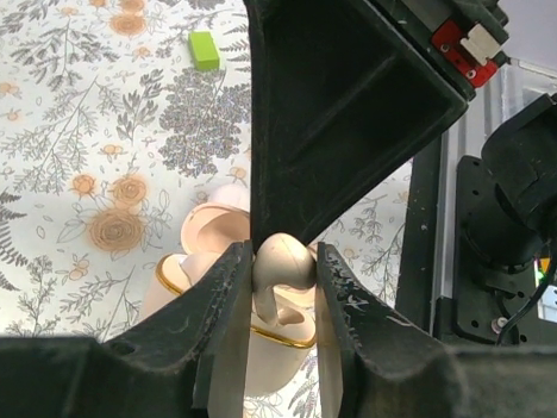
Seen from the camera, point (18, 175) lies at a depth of 43.8 cm.
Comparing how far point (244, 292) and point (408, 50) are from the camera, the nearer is point (244, 292).
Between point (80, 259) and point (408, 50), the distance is 33.5 cm.
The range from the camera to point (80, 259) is 40.0 cm.
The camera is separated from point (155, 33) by 57.8 cm.
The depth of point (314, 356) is 38.1 cm.
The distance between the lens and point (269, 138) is 15.8 cm.
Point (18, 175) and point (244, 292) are 39.1 cm apart.
